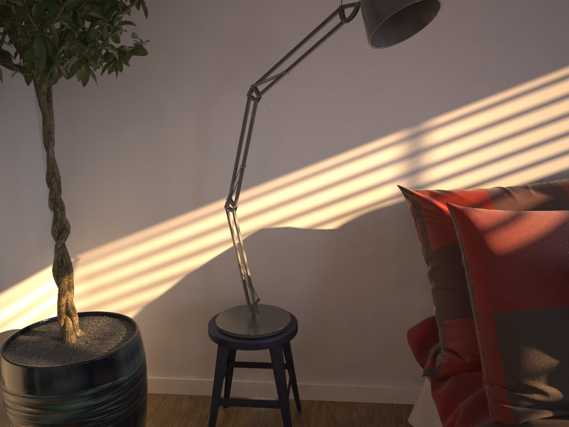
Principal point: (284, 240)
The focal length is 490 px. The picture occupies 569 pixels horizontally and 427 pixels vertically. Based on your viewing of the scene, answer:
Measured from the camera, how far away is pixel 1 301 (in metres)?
1.79

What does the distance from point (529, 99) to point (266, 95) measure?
97 centimetres

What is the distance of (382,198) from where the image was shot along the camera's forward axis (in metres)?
1.95

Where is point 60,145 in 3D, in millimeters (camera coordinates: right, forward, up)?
(-916, 2009, 389)

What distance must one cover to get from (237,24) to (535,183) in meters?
1.22

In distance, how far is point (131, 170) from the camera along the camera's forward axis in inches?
79.2

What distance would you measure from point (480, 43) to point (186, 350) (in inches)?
67.3

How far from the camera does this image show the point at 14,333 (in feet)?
5.28

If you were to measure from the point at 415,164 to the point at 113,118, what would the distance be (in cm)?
121

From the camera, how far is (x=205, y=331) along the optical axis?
2.16m

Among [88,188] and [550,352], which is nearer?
[550,352]

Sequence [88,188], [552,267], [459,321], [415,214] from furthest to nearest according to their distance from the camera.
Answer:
[88,188]
[415,214]
[459,321]
[552,267]

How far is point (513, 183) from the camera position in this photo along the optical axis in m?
1.89

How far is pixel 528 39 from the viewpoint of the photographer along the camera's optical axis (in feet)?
5.76

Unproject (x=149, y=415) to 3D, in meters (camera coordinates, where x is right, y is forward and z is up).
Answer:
(-0.57, 2.09, -0.74)

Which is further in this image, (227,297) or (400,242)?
(227,297)

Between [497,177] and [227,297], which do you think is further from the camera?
[227,297]

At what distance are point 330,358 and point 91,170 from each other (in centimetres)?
128

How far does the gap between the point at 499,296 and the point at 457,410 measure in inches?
14.3

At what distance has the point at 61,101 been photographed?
1.96m

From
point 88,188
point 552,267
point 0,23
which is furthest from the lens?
point 88,188

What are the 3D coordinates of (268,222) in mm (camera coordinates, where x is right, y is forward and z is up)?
(-65, 2014, 73)

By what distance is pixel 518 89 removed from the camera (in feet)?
5.91
